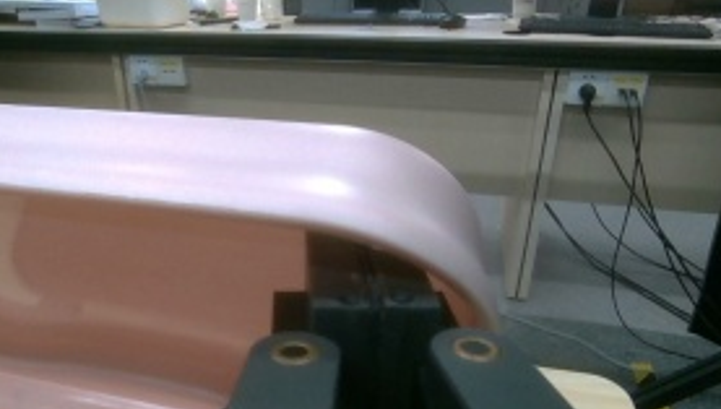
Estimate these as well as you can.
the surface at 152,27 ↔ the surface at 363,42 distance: 67 cm.
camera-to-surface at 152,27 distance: 153 cm.
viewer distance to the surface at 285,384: 6 cm.
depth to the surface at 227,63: 150 cm.
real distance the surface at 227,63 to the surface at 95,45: 34 cm.
